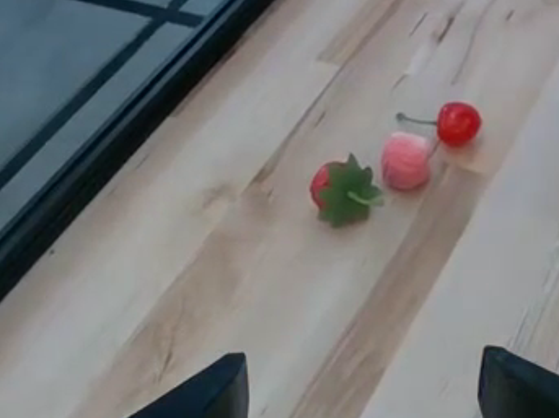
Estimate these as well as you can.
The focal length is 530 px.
1. As the camera sees it, on which side, left or right, is the cherry seen at x=457, y=122 free to be touched without a sideways swipe also catching the strawberry seen at x=344, y=189?
Right
2. A curtain drawn sideways across the camera's view hides the cherry seen at x=457, y=122 sooner than the strawberry seen at x=344, y=189. Was it drawn from the left or right?
Right
3. If a horizontal line swept up the image from its bottom edge, which would it touch first, the strawberry seen at x=344, y=189 or the cherry seen at x=457, y=122?
The strawberry
